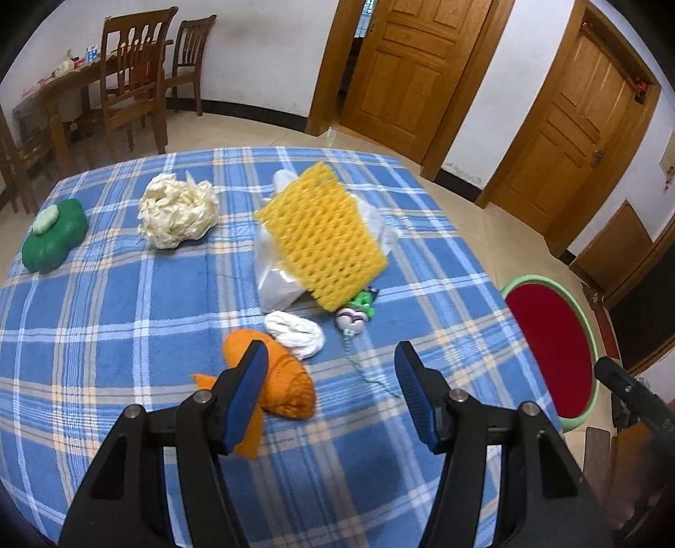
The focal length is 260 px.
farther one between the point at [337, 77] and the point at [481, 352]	the point at [337, 77]
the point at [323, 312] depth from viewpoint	7.3 inches
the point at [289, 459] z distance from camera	4.7 inches
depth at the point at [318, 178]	6.0 inches
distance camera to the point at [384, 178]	13.1 inches
